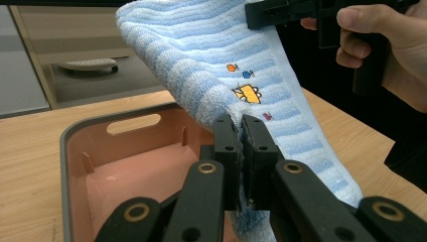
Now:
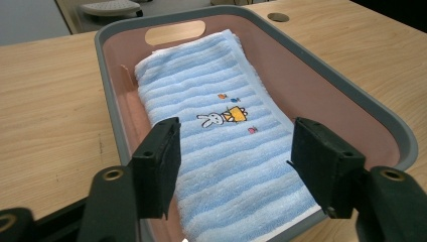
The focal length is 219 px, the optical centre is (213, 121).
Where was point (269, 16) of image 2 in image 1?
hidden
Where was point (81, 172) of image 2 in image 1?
out of view
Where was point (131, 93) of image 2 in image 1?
[91, 175]
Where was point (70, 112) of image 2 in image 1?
[29, 196]
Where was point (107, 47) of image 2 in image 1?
[70, 142]
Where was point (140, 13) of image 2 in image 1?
[115, 68]
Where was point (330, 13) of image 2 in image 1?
hidden
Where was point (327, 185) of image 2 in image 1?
on the gripper
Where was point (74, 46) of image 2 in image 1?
[41, 125]
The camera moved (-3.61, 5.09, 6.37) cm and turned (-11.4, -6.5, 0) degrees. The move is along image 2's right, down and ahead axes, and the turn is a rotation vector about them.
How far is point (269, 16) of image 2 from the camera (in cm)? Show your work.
Same point in image 1: hidden, so can't triangulate
Estimated depth ≈ 48.6 cm
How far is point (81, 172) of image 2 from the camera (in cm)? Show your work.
Same point in image 1: out of view, so can't triangulate
Estimated depth ≈ 22.0 cm
